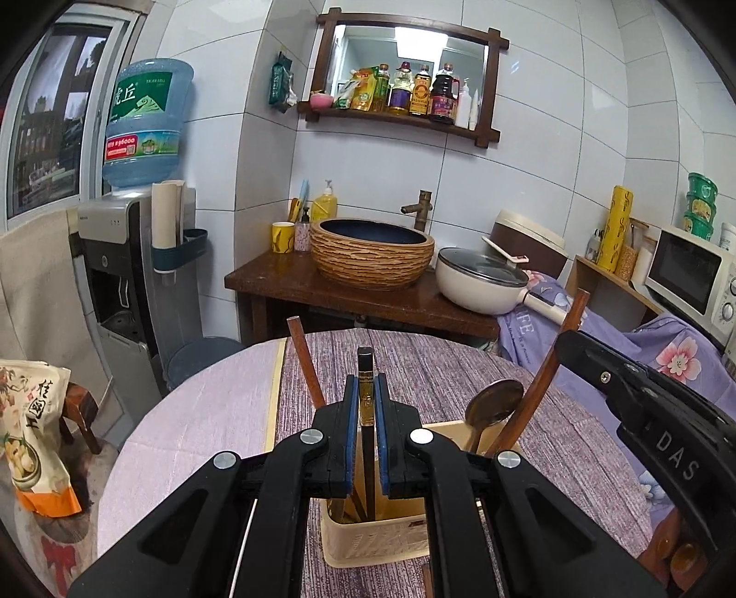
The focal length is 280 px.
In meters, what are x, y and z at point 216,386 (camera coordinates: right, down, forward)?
(-0.228, 0.116, 0.371)

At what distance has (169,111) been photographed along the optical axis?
0.48m

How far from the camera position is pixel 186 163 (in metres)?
0.67

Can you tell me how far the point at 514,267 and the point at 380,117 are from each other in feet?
2.29

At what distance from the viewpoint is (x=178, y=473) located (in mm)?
232

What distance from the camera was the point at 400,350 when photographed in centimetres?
53.8

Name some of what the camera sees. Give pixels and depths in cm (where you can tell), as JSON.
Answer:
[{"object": "gold band", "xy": [366, 402]}, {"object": "water dispenser", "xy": [123, 275]}, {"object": "cream slotted utensil basket", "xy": [368, 538], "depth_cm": 13.1}, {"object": "purple-grey cloth", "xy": [460, 368], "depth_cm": 51.2}, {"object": "snack bag", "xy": [32, 428]}, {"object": "woven basin", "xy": [372, 253], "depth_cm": 70.2}]

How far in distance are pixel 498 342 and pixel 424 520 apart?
0.67 m

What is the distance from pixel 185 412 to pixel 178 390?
0.165 feet

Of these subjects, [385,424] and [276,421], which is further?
[276,421]

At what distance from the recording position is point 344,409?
96 millimetres

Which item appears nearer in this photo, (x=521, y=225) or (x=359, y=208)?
(x=521, y=225)

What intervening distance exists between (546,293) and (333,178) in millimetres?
870

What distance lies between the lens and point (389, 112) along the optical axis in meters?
0.82

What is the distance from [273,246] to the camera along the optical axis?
1.00 meters

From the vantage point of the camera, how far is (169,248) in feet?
1.87

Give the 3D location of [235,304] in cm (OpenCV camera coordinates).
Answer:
(-43.6, -1.5, 86.2)

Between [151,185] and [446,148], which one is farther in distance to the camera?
[446,148]
